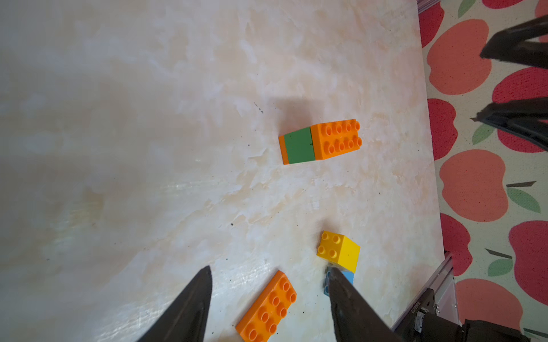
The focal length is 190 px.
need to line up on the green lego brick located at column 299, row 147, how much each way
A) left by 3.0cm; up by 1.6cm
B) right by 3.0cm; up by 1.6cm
B
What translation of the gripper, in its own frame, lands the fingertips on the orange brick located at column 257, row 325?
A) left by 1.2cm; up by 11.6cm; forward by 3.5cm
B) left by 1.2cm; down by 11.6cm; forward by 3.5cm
B
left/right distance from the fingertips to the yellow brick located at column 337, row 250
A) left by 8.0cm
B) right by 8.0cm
B
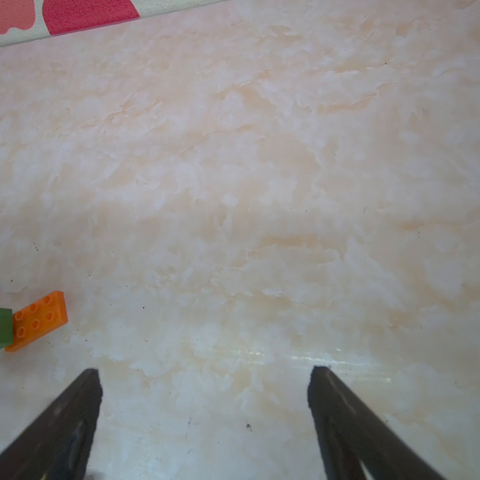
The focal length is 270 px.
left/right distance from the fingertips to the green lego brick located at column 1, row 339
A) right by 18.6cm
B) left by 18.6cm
B
